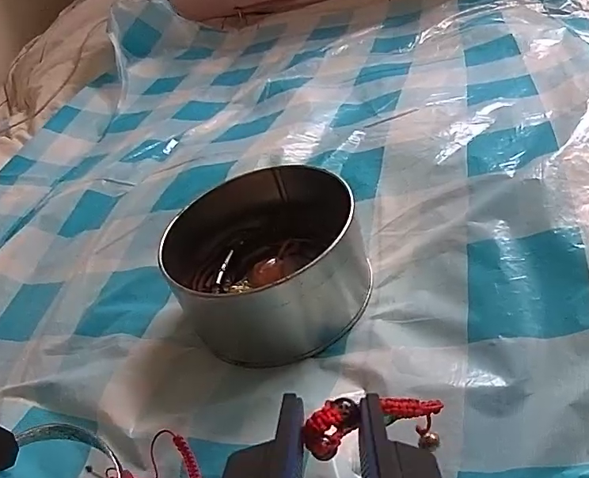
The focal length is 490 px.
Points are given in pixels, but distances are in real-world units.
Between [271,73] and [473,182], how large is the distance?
16.23 inches

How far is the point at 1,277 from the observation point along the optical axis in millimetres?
357

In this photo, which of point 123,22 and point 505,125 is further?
point 123,22

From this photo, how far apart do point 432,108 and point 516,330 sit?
22.5cm

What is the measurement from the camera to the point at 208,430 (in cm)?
19.3

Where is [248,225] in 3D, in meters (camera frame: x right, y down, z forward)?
(-0.026, -0.008, 0.273)

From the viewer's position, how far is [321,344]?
0.220 meters

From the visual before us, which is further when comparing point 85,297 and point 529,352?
point 85,297

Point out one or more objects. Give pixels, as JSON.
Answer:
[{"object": "red braided bracelet", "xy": [392, 407]}]

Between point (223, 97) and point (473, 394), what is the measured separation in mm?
502

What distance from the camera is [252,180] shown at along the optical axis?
0.888ft

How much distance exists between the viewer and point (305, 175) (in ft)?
0.854

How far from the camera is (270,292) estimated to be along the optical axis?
19.6cm

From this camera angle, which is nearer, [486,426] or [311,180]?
[486,426]

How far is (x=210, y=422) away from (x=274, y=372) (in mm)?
38

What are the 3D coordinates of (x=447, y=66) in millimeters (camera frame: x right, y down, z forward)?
(145, -170, 437)

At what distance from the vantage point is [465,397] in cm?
16.8

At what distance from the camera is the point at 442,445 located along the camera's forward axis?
0.517 ft
